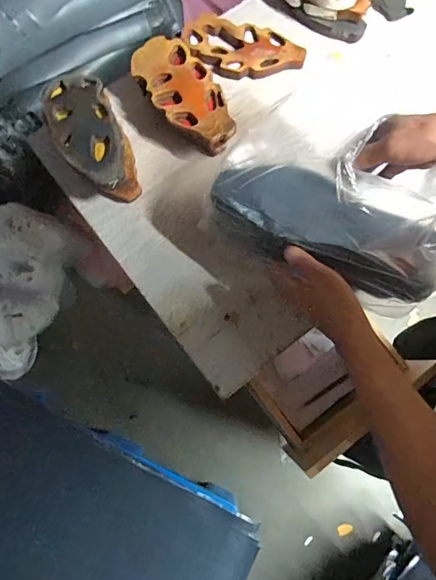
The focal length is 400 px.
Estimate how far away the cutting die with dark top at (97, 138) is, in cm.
68.1
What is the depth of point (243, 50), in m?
0.736
